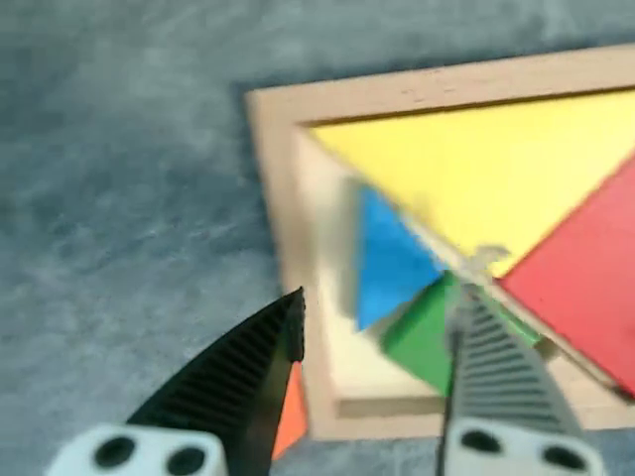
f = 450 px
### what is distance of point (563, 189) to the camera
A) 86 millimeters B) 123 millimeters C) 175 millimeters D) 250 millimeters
B

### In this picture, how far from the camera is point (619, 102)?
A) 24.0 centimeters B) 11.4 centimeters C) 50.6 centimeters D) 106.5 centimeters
B

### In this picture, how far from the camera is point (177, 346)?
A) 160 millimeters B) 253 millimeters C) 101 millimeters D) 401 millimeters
A

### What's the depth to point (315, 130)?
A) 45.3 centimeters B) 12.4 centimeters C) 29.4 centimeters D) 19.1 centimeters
B

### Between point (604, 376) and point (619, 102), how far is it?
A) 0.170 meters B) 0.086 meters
B

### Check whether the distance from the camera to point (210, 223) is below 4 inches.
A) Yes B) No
B

